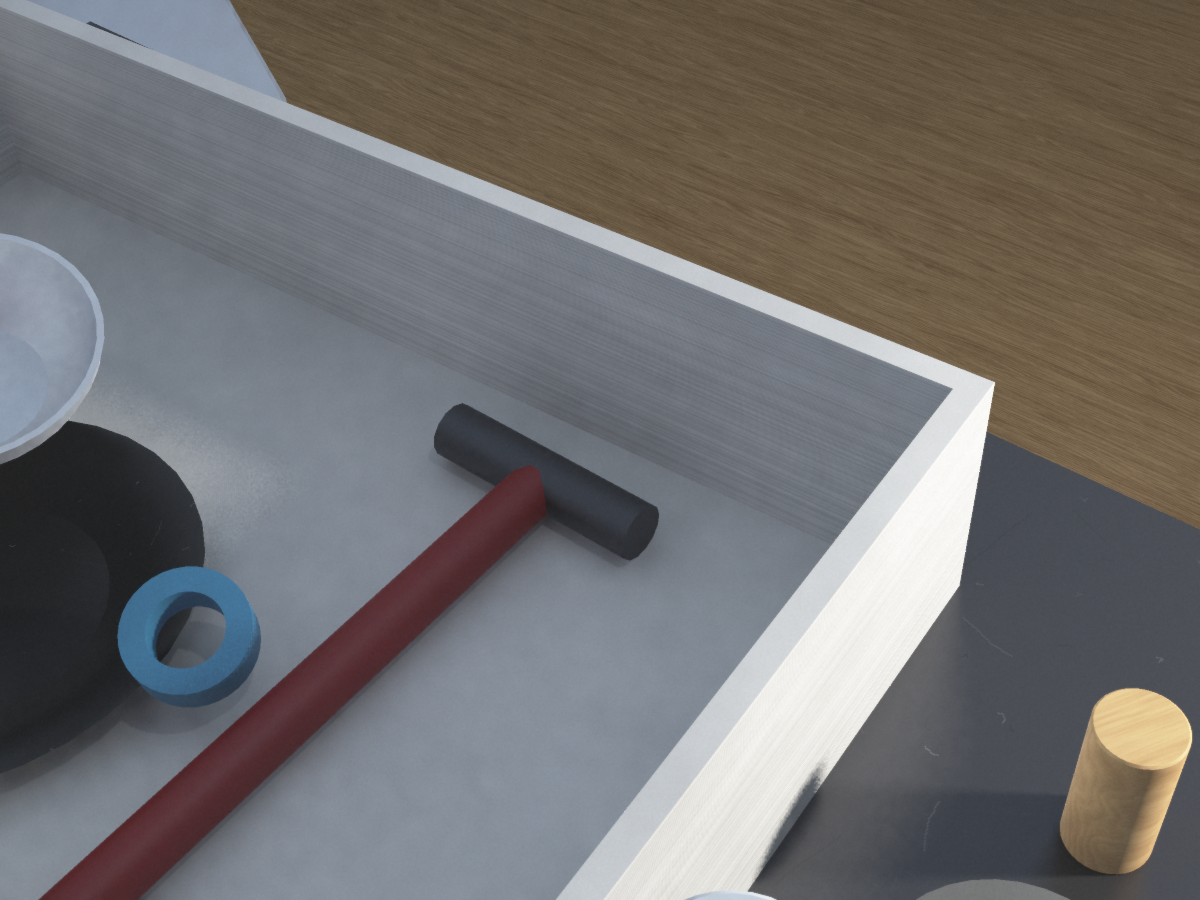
camera depth of the cylinder at 1124,780: 57 cm
depth at the hammer at 366,644: 67 cm
point 94,418 distance from viewpoint: 80 cm
point 864,106 distance from lens: 259 cm
camera-to-point 452,223 distance: 74 cm
distance from point 187,696 to the cylinder at 1124,780: 35 cm
